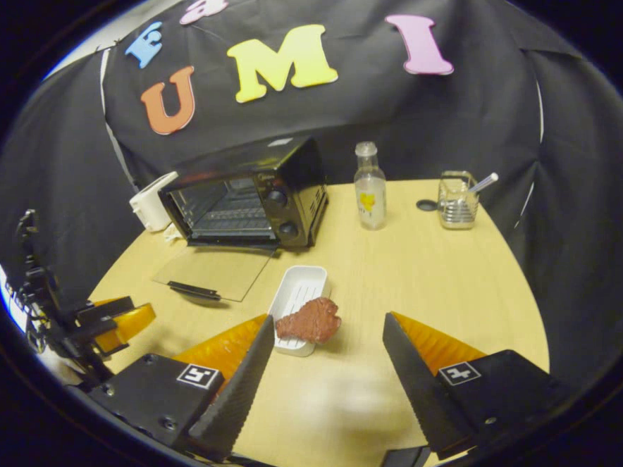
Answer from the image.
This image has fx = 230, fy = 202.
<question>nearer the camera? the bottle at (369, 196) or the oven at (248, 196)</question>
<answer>The bottle.</answer>
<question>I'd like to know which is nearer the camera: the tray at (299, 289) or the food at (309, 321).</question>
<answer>The food.</answer>
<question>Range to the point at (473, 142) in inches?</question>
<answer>~21.1 in.</answer>
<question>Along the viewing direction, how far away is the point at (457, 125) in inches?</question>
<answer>~20.6 in.</answer>
